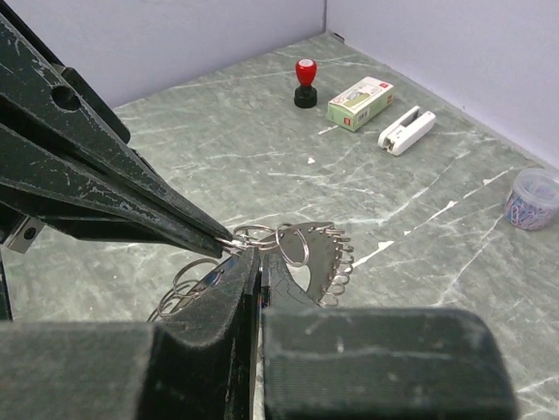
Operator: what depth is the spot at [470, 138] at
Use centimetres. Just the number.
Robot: 59.7
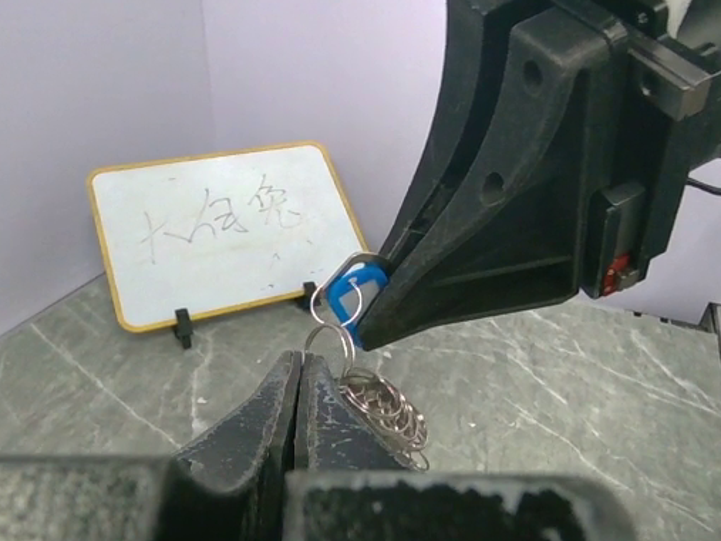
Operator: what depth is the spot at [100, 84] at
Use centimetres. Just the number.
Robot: 66.5
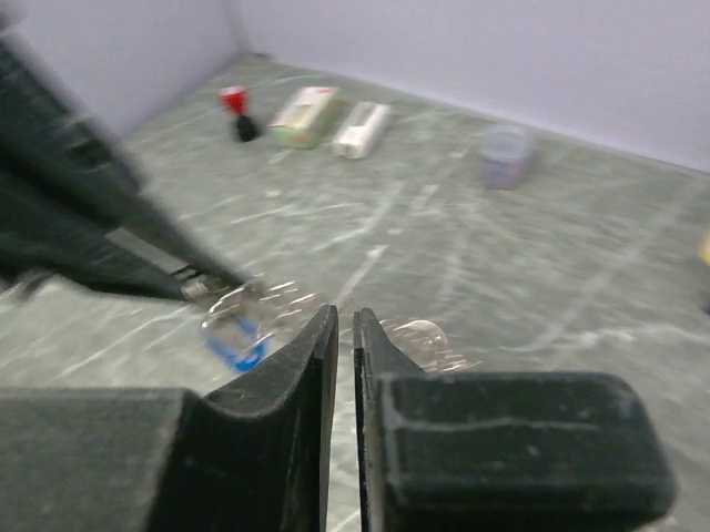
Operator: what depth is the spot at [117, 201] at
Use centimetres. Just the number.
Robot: 15.3
